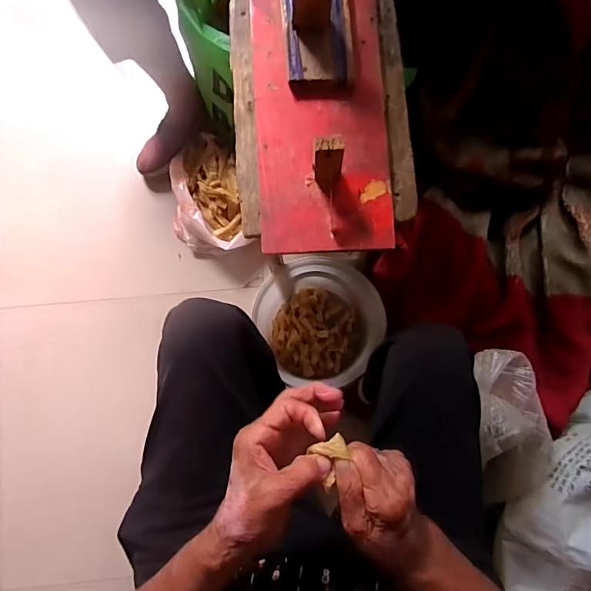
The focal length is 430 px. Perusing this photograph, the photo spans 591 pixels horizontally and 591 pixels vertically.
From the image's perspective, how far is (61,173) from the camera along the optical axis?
1.039 metres

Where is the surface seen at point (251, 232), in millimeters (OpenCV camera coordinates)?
(-55, -79, 563)

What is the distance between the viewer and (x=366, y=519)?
30.8 centimetres

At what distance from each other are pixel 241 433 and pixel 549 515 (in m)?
0.558

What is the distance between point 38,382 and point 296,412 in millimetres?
867

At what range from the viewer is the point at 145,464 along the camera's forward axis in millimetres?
498

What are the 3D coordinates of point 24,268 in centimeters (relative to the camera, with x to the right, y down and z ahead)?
(-61.1, -5.8, 101.4)

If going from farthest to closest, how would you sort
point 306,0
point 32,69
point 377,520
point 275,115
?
point 32,69
point 275,115
point 306,0
point 377,520

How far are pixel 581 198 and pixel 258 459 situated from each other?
2.797ft

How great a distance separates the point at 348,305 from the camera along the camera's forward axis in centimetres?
93.8

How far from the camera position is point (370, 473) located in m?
0.307

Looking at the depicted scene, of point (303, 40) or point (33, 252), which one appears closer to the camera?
point (303, 40)

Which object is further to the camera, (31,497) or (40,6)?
(40,6)

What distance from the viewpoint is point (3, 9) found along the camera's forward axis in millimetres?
1201

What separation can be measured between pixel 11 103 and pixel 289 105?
2.828 ft

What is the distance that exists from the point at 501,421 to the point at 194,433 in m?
0.373

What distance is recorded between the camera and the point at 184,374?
0.488m

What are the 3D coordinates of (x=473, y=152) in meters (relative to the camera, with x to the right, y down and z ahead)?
(0.352, -0.279, 0.843)

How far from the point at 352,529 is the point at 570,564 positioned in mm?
511

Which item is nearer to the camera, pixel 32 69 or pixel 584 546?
pixel 584 546

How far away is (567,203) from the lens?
84.1 centimetres

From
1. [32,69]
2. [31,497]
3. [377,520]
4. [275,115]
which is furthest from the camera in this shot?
[32,69]

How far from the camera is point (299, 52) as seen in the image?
1.854 feet
